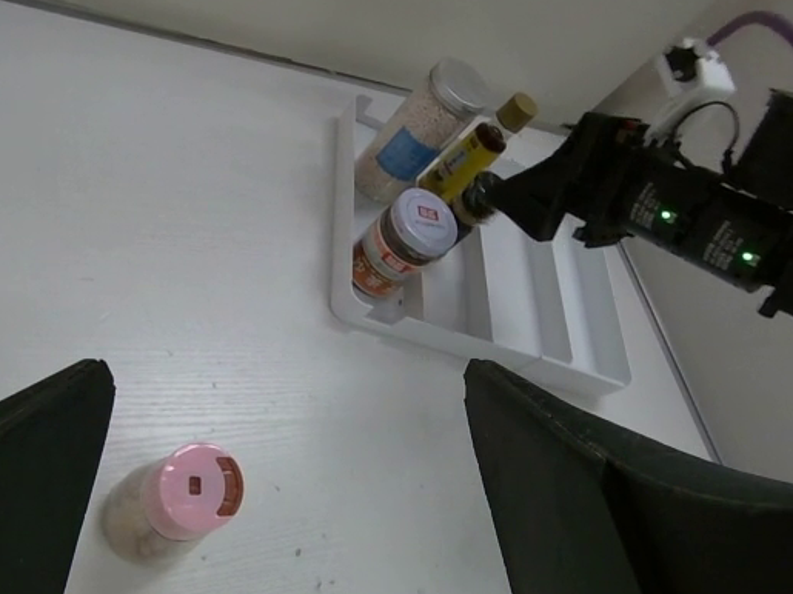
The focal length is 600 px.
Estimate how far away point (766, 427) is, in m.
0.73
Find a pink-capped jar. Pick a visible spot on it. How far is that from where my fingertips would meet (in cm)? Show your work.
Where the fingertips would meet: pixel (286, 371), depth ≈ 14.9 cm
Pink-capped jar: pixel (174, 500), depth ≈ 30.3 cm
Ahead = object depth - fingertip depth = 30.3 - 14.9 = 15.4 cm
Right of the fingertips ≈ -6.3 cm
Down from the fingertips ≈ 8.2 cm
Total distance = √(ahead² + right² + down²) = √(15.4² + (-6.3)² + 8.2²) = 18.5 cm
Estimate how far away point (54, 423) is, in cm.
11.7
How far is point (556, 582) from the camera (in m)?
0.10
